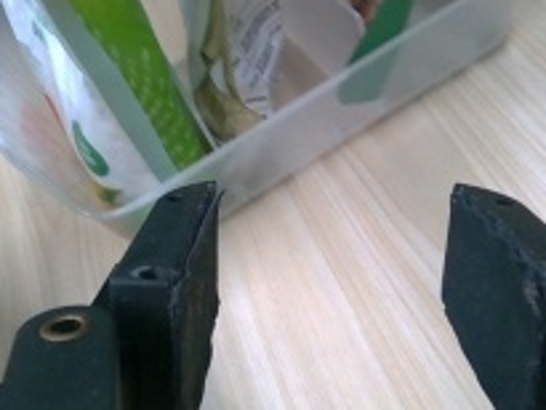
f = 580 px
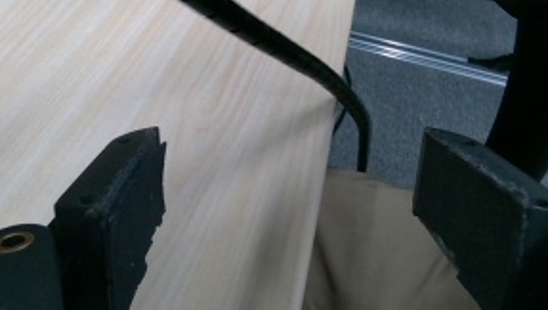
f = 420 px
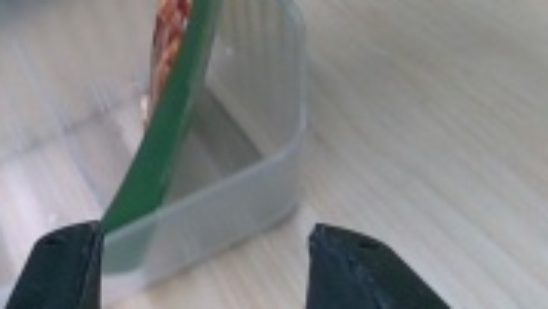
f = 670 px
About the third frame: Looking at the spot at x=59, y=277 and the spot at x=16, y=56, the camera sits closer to the spot at x=59, y=277.
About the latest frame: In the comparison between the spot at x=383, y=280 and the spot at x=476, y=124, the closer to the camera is the spot at x=383, y=280.
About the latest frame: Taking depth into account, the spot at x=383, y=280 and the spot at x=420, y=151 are 24.3 cm apart.
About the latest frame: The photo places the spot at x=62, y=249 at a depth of 8.7 cm.
